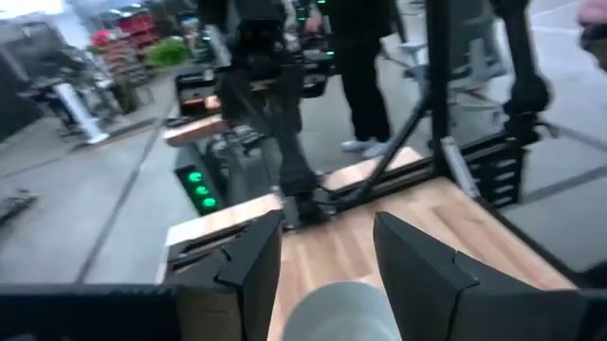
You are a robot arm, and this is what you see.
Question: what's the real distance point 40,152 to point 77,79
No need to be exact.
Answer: 137 centimetres

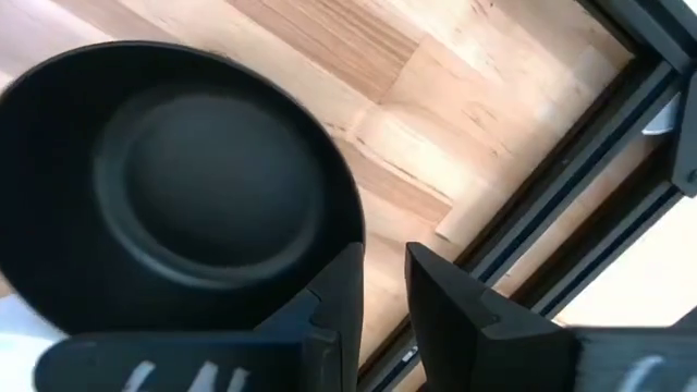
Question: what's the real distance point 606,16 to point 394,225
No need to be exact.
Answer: 16 centimetres

